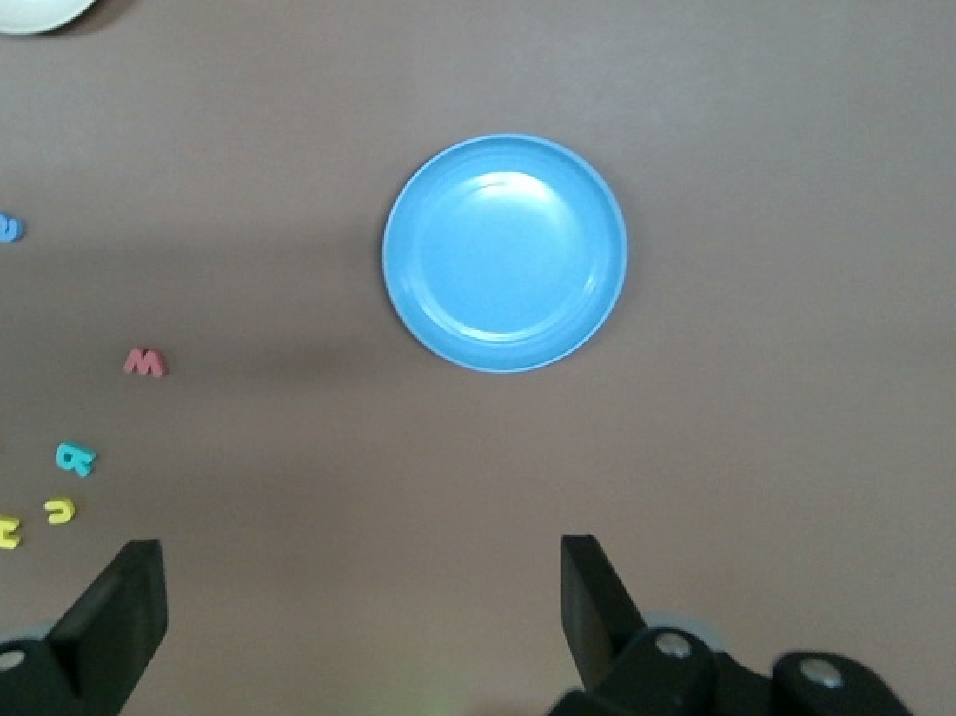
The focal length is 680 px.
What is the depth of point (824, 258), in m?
0.55
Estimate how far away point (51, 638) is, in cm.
11.6
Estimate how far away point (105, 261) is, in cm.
60.4
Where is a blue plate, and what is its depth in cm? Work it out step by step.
Pixel: (504, 254)
Edges: (381, 253), (628, 253)
Span in pixels = 628 − 381 = 247 px
Physical span ≈ 20.0 cm
Depth = focal length × physical span / span in pixels = 680 × 20.0 / 247 = 55.1 cm
